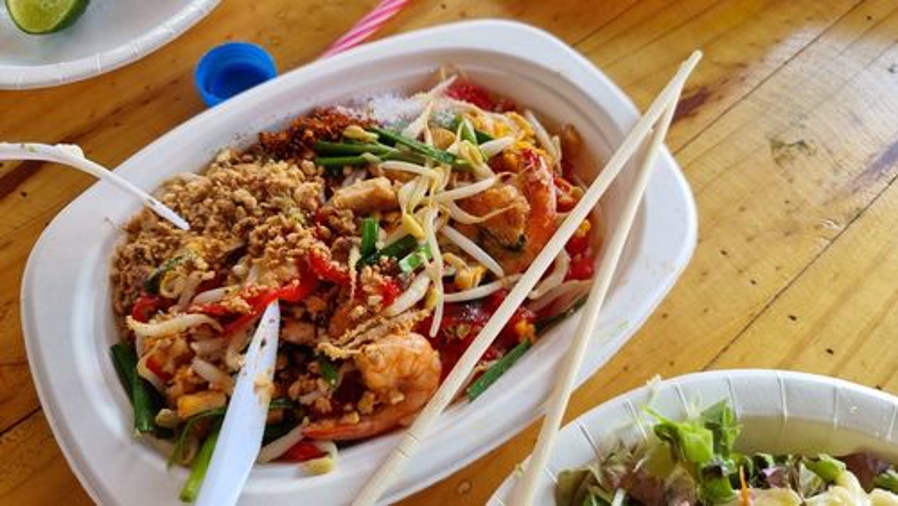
Query: Give me a length estimate for the blue bottle cap located at (232, 70). Round it. Write numbers in words.
Result: Three centimetres
Query: What's the end-to-end length of the food on plate located at (349, 266)? Round it. Write numbers in words.
Result: Eighteen centimetres
